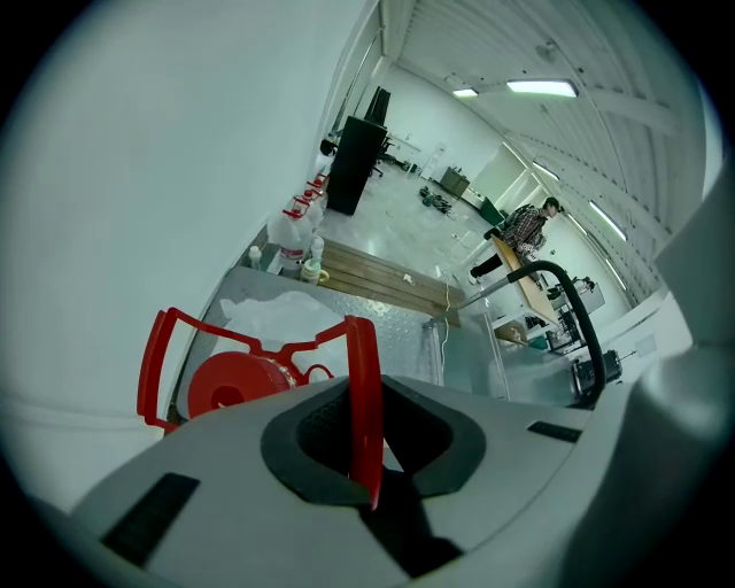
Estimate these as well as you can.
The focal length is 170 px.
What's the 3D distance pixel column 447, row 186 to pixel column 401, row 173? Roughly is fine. about 187 centimetres
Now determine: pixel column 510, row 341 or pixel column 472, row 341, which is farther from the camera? pixel column 510, row 341
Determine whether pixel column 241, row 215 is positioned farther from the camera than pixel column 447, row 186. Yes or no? no
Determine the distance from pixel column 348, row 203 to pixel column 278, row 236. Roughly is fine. about 120 centimetres
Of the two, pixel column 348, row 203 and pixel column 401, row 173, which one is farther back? pixel column 401, row 173
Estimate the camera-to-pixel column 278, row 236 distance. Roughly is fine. about 106 centimetres
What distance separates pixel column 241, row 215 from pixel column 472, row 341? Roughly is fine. about 115 centimetres
